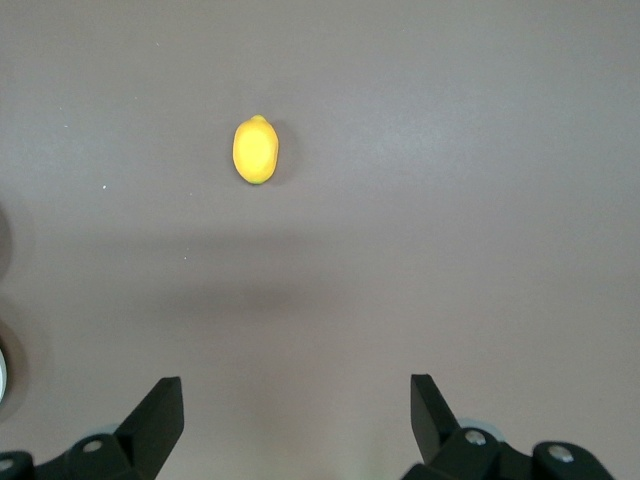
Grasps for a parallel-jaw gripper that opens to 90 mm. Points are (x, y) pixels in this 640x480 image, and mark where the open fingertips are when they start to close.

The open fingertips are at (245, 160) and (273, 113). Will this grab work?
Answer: No

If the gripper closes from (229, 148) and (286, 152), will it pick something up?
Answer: Yes

